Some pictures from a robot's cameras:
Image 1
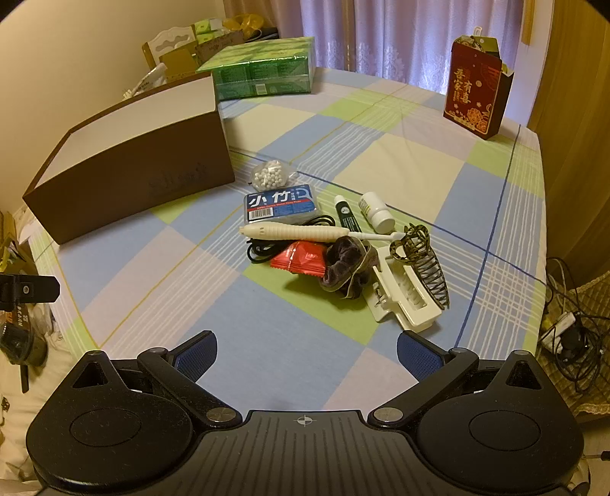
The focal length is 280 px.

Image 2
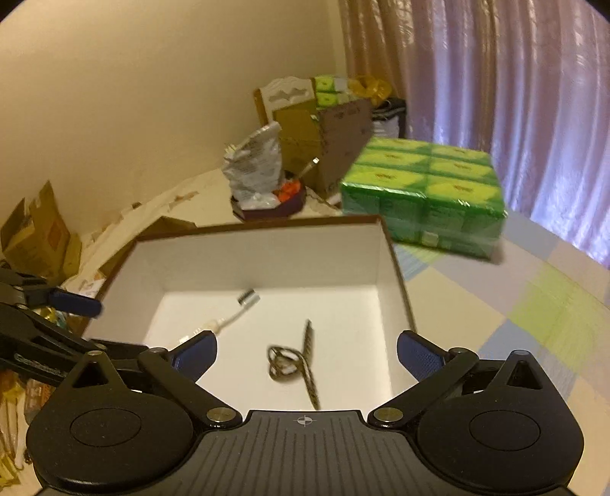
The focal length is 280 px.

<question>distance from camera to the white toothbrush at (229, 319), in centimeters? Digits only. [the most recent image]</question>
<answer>37.2</answer>
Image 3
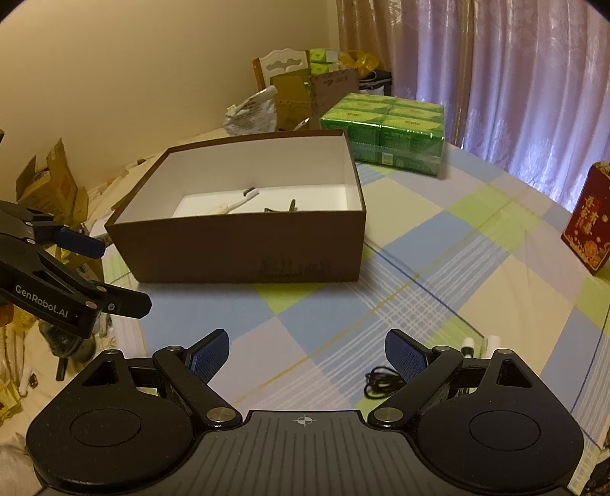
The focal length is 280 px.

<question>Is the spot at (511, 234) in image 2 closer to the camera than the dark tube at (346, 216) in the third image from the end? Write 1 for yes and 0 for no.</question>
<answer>0</answer>
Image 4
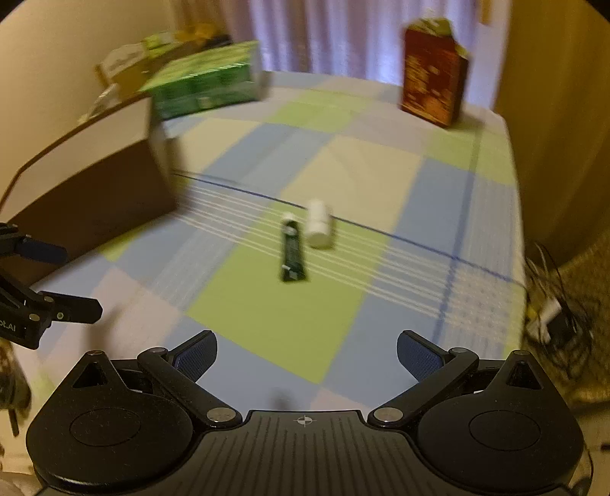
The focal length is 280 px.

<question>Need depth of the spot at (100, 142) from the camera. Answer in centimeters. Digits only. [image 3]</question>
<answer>116.2</answer>
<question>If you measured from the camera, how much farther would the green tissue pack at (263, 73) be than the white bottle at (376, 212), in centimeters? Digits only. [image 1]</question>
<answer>20.7</answer>
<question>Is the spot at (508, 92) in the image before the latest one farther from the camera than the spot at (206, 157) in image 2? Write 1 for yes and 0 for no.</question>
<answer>0</answer>
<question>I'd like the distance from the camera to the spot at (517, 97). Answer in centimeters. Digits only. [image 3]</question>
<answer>84.7</answer>
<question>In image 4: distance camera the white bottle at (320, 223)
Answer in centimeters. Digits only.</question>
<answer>29.1</answer>
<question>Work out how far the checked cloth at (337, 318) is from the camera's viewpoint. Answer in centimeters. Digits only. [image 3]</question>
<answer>33.5</answer>
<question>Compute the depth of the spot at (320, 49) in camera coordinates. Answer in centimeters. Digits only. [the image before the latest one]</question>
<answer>118.9</answer>
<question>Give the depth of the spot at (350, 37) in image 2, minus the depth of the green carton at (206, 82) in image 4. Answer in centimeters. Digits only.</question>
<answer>78.6</answer>
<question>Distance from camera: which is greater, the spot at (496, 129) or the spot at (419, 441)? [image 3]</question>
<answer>spot at (496, 129)</answer>
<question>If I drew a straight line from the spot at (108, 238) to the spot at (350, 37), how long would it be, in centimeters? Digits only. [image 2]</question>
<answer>170.7</answer>
